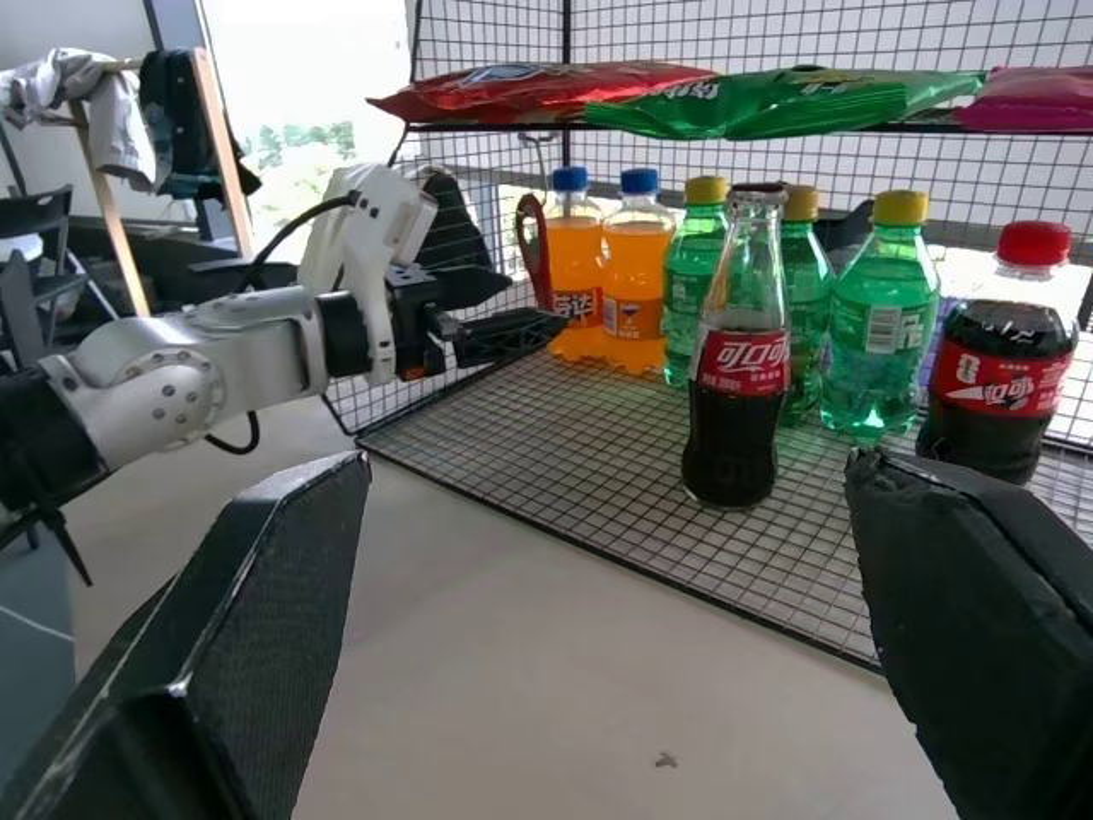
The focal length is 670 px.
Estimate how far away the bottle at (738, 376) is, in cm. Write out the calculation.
Actual size ≈ 17.0 cm
Edge pixels: (728, 507), (755, 185)
Apparent size = sqrt((755 - 728)^2 + (507 - 185)^2) = 323 px
Distance from the camera = focal length * actual size / apparent size = 670 * 17.0 / 323 = 35.3 cm
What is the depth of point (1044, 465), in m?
0.40
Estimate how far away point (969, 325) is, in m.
0.33
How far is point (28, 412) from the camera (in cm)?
29.6
